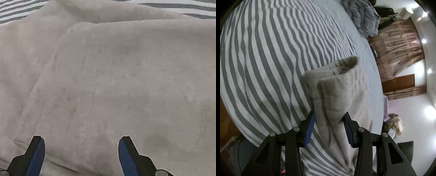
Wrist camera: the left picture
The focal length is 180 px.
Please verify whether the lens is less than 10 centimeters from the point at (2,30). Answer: nope
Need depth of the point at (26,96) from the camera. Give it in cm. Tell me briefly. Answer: From the viewpoint of this photo, the point at (26,96) is 20.7 centimeters away.
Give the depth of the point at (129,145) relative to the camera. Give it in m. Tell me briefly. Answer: The camera sees the point at (129,145) at a depth of 0.104 meters.
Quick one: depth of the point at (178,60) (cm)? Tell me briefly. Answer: In camera coordinates, the point at (178,60) has a depth of 18.2 centimeters.
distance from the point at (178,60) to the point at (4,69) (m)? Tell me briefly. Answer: The 3D distance between the point at (178,60) and the point at (4,69) comes to 0.232 meters.
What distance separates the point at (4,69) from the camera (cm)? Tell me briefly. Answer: From the viewpoint of this photo, the point at (4,69) is 23.0 centimeters away.
